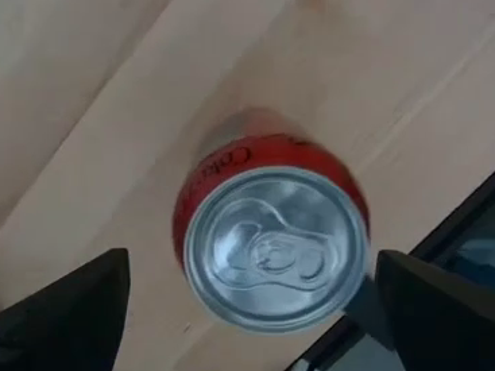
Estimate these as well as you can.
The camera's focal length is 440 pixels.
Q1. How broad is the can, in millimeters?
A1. about 67 millimetres

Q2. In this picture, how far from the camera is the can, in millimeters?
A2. about 134 millimetres

